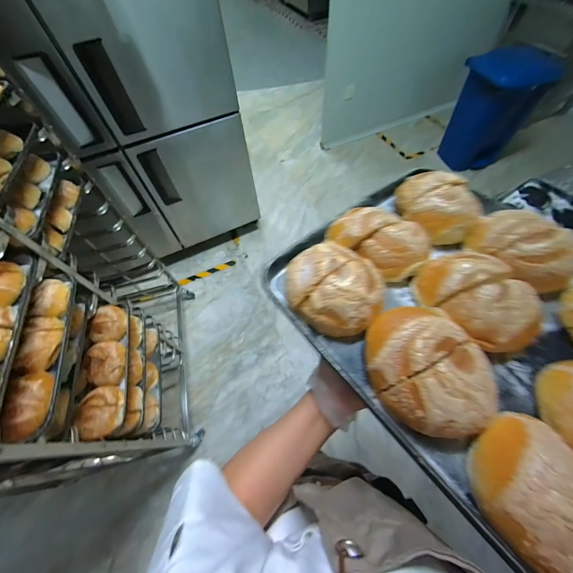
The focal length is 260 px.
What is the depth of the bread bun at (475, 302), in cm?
33.2
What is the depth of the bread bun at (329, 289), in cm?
34.1
